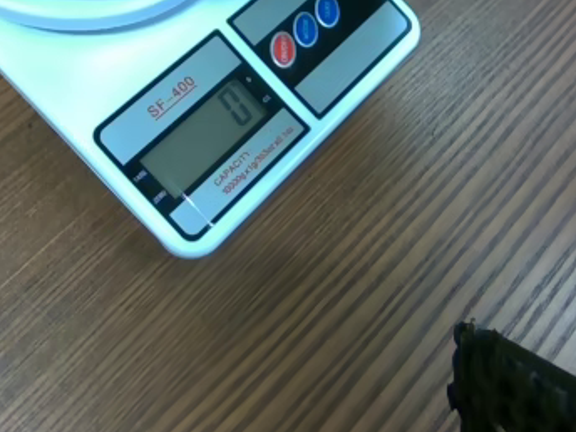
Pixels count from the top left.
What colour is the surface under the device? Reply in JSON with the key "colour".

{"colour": "brown"}

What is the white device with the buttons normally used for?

Weighing things, such as ingredients

How far does the arm still need to advance before the fingertips are even with the display near (238,113)? Answer in cm. A rough figure will do. Tell me briefly.

Still 13 cm.

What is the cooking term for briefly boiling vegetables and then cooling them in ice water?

Blanching

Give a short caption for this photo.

Digital scale on a wood-grain surface

Is the display near (238,113) on the gripper's line, within 3 cm? (yes/no)

Yes

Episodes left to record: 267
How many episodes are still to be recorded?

There are 267 episodes still to be recorded.

